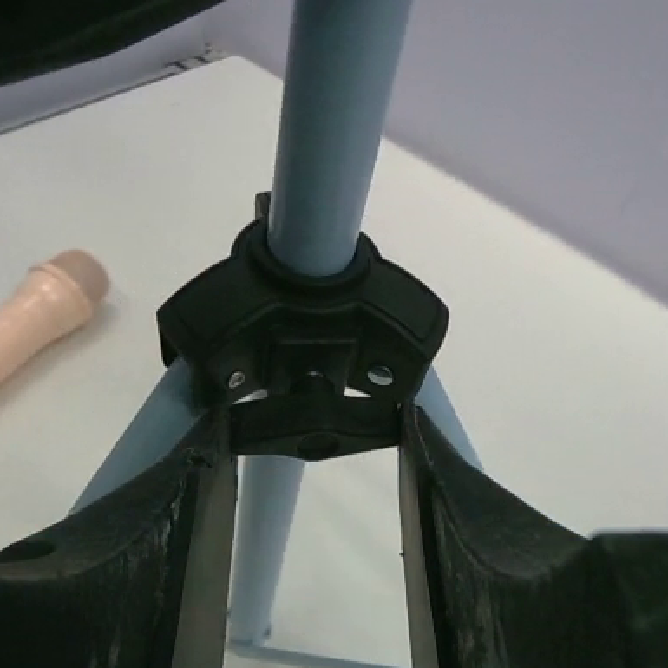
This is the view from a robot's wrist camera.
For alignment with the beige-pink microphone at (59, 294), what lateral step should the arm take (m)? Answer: Left: 0.175 meters
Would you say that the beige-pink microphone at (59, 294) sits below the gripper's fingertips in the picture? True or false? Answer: False
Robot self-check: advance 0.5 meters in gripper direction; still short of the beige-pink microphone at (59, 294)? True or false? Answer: False
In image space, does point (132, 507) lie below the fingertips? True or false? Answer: True
